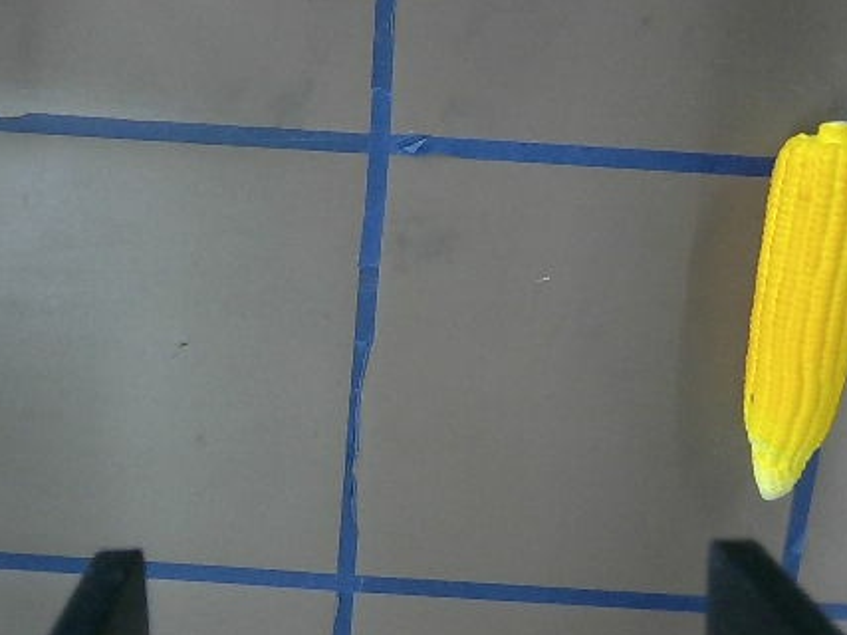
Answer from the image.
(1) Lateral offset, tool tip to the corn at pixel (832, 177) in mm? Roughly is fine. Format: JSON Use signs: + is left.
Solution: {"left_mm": -199}
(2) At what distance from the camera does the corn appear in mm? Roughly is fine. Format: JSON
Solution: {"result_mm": 409}
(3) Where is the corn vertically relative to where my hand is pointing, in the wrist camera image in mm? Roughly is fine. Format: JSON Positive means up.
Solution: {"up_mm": 57}
